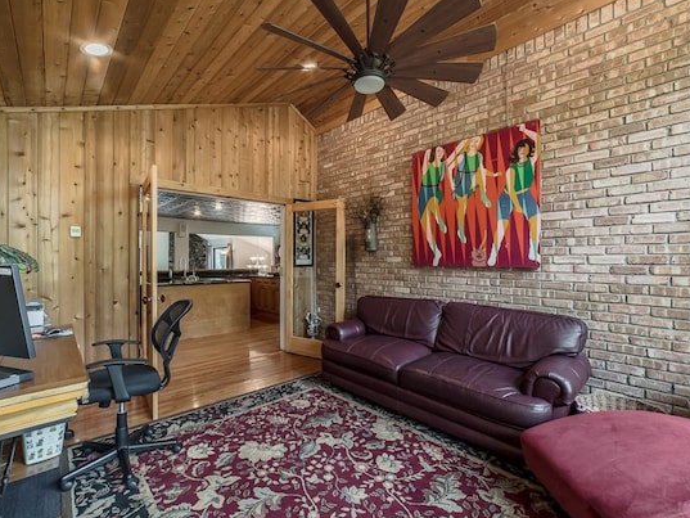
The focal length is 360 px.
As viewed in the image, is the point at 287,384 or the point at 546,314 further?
the point at 287,384

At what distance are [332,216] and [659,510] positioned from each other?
4068 millimetres

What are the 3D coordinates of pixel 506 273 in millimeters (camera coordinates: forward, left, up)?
(3321, -1448, -126)

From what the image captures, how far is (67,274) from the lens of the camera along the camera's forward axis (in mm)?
3265

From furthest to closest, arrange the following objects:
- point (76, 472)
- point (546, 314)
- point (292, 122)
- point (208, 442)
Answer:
point (292, 122)
point (546, 314)
point (208, 442)
point (76, 472)

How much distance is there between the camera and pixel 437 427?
8.74 ft

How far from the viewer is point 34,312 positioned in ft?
8.08

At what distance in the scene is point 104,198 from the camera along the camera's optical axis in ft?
11.3

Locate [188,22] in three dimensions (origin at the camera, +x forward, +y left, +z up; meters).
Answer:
(2.46, 1.11, 1.67)

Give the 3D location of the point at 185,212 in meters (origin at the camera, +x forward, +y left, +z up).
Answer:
(7.91, 3.63, 1.05)

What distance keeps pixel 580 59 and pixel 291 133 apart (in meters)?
3.37

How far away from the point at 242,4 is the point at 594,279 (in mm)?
3267

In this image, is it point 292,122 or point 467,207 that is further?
point 292,122

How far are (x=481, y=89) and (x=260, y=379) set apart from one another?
362cm

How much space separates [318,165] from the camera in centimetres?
527

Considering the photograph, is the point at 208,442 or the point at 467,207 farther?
the point at 467,207

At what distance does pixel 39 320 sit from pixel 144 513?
1.64m

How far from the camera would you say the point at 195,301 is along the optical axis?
5.76 meters

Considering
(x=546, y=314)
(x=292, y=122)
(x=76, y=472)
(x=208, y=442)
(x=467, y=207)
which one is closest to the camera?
(x=76, y=472)

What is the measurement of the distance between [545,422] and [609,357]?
947 mm

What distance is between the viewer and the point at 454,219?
358 cm

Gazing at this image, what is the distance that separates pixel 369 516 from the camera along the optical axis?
5.93 ft

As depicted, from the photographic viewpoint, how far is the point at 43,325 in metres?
2.49
